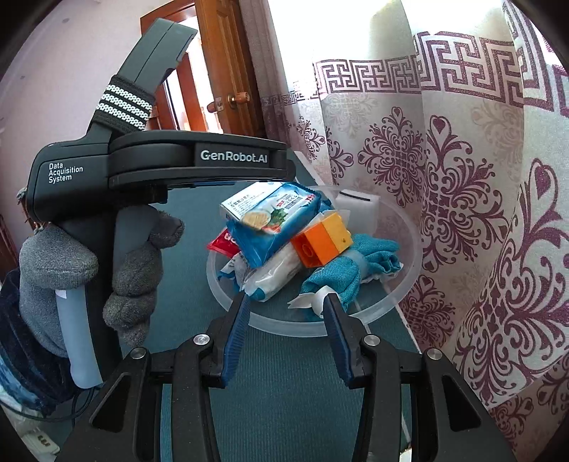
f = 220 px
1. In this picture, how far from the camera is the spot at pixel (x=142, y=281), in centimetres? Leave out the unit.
9.6
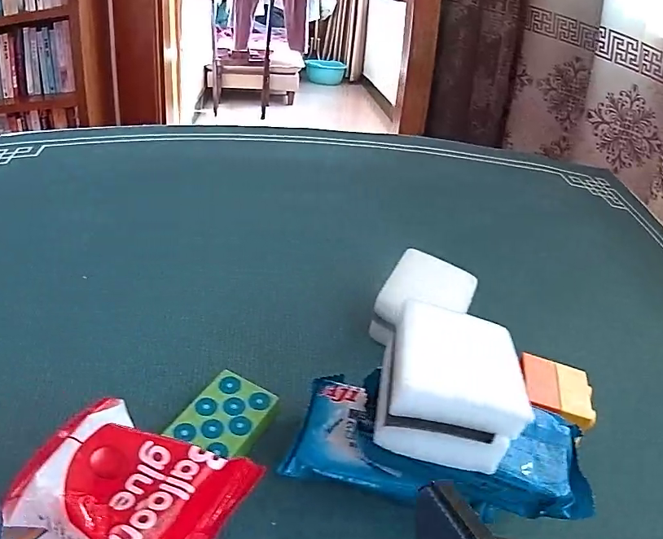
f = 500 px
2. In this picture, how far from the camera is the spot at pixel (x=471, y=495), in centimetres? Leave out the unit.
16.7
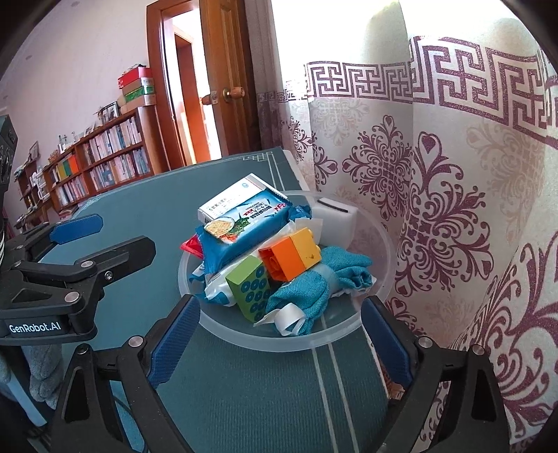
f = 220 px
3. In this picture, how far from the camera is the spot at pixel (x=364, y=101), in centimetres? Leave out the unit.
22.3
